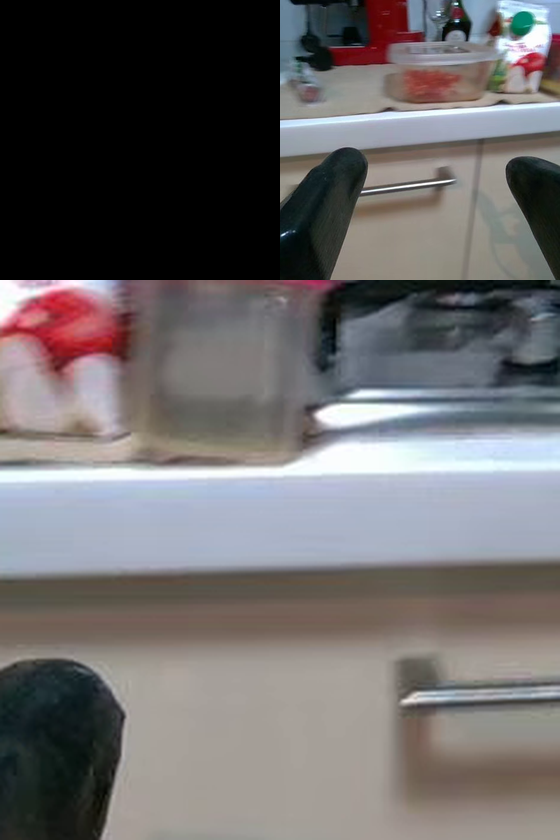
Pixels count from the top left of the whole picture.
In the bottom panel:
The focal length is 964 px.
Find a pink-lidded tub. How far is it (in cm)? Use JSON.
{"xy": [215, 341], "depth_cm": 30.9}
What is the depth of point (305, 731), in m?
0.376
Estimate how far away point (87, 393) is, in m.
0.347
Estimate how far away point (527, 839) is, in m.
0.400
